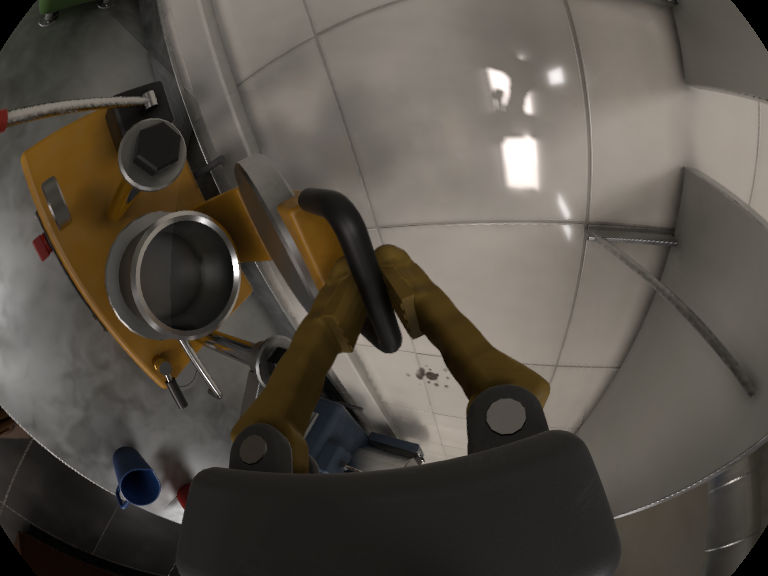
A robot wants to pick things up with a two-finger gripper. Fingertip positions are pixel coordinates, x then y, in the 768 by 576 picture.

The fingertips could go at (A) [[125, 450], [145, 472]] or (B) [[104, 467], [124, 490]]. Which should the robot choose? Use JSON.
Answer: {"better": "A", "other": "blocked"}

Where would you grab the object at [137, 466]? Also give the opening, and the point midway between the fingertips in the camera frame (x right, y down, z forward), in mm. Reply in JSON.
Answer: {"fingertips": [[112, 469], [148, 458]], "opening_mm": 89, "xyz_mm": [-477, 332, 270]}

